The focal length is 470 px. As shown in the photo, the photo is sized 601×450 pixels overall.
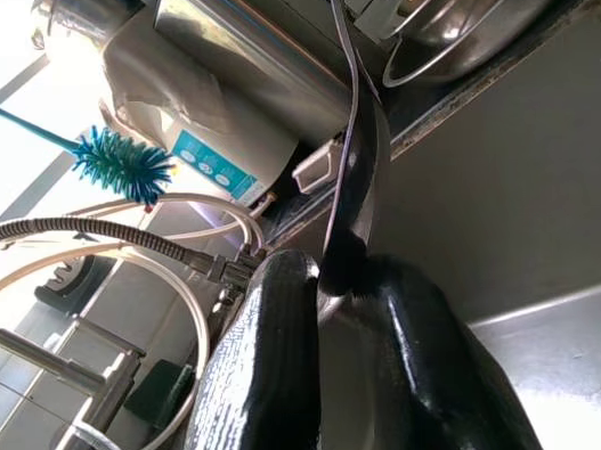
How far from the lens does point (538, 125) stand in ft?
0.996

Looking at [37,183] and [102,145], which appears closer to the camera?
[102,145]

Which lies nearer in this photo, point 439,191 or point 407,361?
point 407,361

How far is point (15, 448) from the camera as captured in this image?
41.8 centimetres

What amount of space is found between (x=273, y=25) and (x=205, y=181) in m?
0.230

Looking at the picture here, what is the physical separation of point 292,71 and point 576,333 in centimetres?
36.3

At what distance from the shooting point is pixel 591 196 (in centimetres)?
33.2

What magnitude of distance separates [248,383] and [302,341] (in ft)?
0.034

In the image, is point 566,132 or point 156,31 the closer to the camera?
point 566,132

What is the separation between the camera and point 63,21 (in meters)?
0.520

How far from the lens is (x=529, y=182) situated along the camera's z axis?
341 millimetres

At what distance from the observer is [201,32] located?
0.466 meters

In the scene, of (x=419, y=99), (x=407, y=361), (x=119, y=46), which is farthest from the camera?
(x=119, y=46)

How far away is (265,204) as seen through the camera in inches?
21.90

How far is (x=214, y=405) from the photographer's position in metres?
0.060

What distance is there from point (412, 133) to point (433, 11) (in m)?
0.085

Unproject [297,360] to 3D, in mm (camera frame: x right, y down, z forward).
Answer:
(-1, 19, 63)

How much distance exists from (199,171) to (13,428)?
1.111 ft

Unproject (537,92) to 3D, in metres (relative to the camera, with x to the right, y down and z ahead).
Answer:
(0.149, -0.083, 0.287)

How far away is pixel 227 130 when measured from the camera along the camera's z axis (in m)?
0.505

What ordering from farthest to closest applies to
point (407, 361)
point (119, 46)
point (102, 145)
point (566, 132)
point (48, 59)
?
point (48, 59), point (119, 46), point (102, 145), point (566, 132), point (407, 361)

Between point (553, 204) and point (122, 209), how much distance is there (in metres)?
0.374

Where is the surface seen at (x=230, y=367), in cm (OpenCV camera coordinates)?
(-1.0, 2.0, 6.4)
